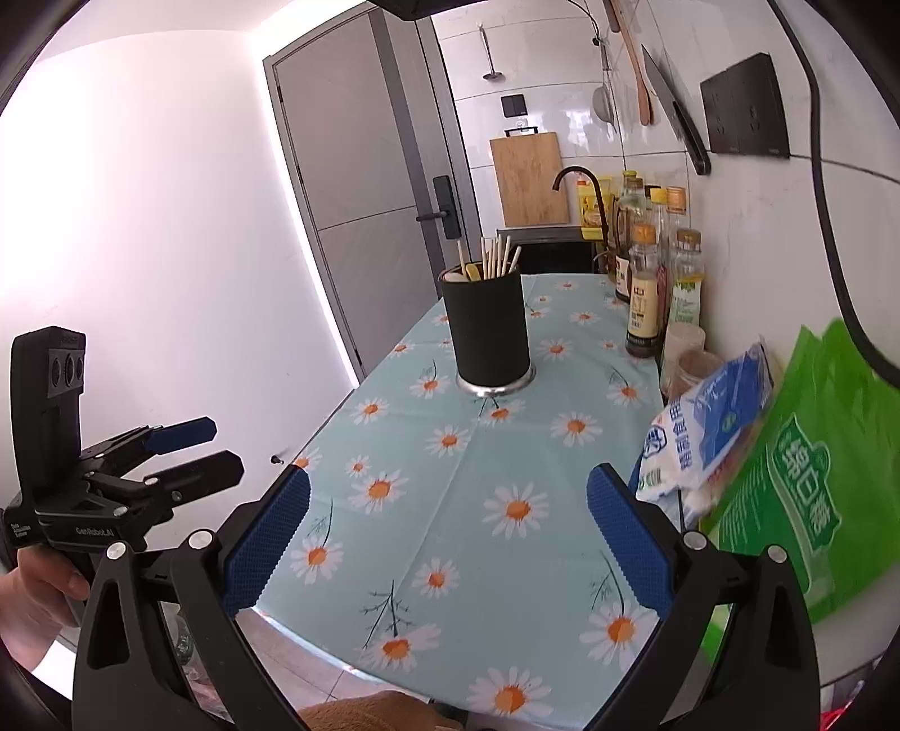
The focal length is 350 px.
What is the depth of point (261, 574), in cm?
7.2
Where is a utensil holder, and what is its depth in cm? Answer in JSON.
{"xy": [485, 313], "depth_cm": 42.1}
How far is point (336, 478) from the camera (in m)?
0.399
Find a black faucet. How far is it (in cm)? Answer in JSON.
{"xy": [573, 168], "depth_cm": 90.8}
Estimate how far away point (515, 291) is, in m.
0.421
